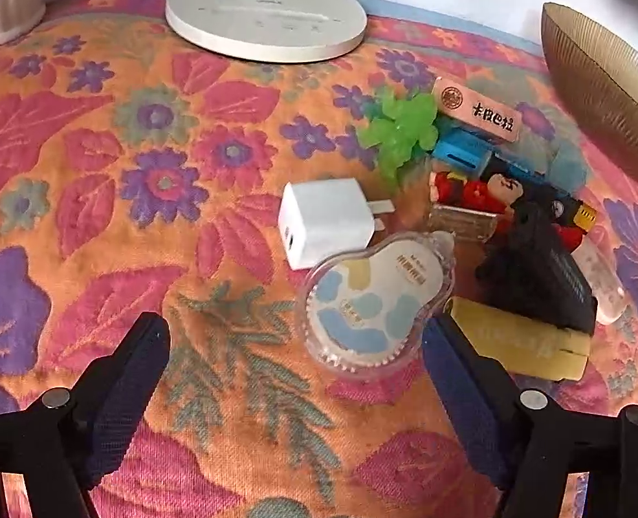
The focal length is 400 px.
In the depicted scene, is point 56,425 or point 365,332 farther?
point 365,332

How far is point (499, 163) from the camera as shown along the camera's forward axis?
19.6 cm

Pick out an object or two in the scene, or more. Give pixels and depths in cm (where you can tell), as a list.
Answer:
- green toy (398,130): 18.3 cm
- labelled eraser (476,110): 19.6 cm
- black box (538,272): 14.2 cm
- white charger (324,230): 14.0 cm
- yellow block (518,340): 14.6 cm
- clear tape dispenser (376,304)

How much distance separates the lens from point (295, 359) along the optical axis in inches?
5.43

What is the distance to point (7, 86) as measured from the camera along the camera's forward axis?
0.552 ft

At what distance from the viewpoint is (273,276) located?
0.153 meters

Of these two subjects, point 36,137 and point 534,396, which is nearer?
point 534,396

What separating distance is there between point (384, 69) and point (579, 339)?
0.214 meters

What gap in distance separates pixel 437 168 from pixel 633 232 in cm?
17.5

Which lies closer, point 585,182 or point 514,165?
point 514,165

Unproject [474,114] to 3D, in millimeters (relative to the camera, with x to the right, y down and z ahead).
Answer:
(87, -77, 197)

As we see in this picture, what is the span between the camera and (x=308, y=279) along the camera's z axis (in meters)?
0.140

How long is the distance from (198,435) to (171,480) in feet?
0.059

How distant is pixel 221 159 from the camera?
17.8 cm

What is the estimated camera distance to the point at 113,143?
16.8 cm

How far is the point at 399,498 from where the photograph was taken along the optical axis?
11.7cm

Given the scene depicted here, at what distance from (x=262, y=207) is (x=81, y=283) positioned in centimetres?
8.2

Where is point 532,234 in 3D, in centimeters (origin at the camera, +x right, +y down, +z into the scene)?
(8.2, -0.7, 13.6)
